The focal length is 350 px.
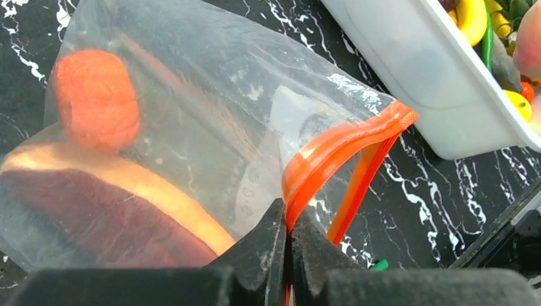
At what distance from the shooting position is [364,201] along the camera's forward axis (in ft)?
1.411

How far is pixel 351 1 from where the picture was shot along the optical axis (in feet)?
1.494

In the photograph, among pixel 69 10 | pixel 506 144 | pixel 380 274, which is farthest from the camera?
pixel 506 144

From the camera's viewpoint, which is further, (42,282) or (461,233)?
(461,233)

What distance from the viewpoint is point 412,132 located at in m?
0.504

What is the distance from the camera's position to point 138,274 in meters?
0.036

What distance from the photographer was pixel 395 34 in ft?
1.402

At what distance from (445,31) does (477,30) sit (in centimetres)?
14.3

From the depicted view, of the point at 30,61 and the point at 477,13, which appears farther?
the point at 477,13

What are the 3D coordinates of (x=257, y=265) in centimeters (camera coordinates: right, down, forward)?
(-0.3, 2.5, 7.8)

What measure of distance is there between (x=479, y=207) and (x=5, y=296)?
575mm

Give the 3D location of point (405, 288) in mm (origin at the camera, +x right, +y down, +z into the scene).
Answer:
(13, 13, 32)

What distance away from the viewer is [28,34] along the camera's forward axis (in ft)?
1.100

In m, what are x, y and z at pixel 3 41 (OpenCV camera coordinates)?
(-0.235, -0.098, 0.325)

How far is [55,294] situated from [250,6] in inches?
18.30

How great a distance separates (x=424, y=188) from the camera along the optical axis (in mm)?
480

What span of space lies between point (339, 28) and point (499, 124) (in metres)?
0.250

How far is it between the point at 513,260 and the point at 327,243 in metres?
0.543

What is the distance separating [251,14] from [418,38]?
0.207m

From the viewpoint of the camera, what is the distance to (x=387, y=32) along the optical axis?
0.437m

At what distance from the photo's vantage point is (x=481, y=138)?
42.8cm

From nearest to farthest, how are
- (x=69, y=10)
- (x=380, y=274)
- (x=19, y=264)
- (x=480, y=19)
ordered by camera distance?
(x=380, y=274) < (x=19, y=264) < (x=69, y=10) < (x=480, y=19)

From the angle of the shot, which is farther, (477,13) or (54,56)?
(477,13)
